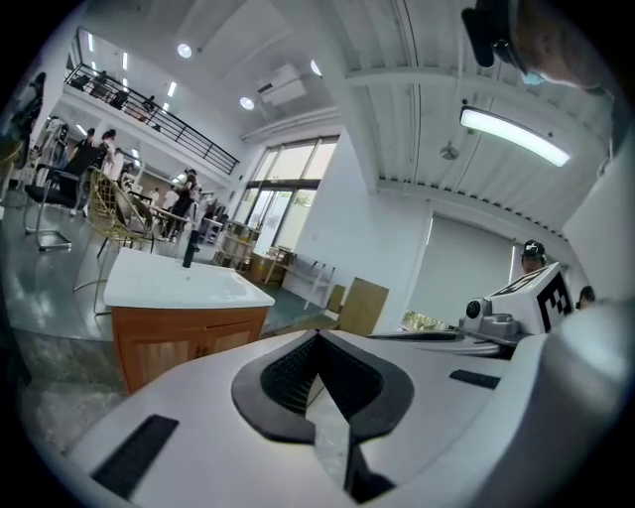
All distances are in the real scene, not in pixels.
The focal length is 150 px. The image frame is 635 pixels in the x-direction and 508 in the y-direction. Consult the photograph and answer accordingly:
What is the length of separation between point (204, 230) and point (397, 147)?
5.087 meters

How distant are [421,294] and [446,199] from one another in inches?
63.97

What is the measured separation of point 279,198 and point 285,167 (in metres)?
1.155

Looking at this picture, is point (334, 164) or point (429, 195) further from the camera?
point (334, 164)

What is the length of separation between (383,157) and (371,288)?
6.964 ft

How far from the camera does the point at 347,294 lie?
8.198ft

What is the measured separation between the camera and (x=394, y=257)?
229.5 centimetres

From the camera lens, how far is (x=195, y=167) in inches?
153.36

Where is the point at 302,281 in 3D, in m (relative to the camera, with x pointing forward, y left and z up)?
(2.754, 0.249, -0.472)

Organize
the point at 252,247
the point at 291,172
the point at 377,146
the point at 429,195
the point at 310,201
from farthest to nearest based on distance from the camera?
1. the point at 291,172
2. the point at 310,201
3. the point at 252,247
4. the point at 429,195
5. the point at 377,146

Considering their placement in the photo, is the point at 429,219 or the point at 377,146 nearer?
the point at 377,146

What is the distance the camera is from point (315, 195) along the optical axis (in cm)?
318.4

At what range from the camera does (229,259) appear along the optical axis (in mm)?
2473

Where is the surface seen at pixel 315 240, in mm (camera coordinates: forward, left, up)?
(2963, 11, 306)

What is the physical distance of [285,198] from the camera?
3.926m

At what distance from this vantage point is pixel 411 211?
2290mm

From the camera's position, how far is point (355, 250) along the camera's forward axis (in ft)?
8.498

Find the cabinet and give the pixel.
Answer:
(174, 342)
